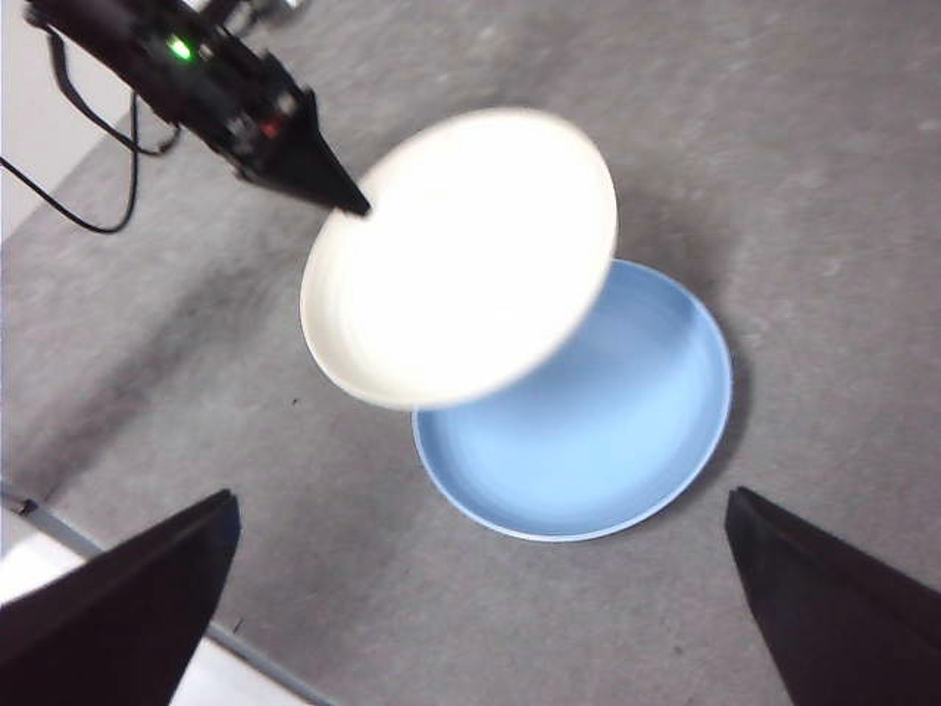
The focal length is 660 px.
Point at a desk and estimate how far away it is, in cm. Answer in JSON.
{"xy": [824, 221], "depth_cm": 44.9}
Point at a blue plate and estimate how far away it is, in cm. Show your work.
Location: (603, 427)
Opposite edges: (467, 515), (717, 325)
Size in pixels = sqrt((717 - 467)^2 + (515 - 325)^2) = 314 px
Physical size: about 18.9 cm
Distance from the camera = focal length * physical size / size in pixels = 660 * 18.9 / 314 = 39.7 cm
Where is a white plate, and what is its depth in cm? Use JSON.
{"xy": [459, 258], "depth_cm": 39.5}
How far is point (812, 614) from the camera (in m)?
0.095
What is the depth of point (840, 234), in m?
0.441
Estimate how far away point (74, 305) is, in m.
0.641
